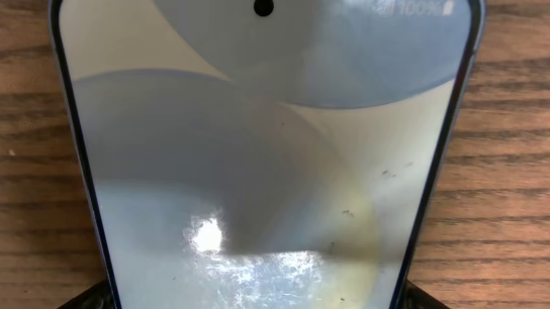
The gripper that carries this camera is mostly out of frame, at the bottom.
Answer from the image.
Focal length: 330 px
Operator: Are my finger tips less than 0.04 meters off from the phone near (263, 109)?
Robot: Nope
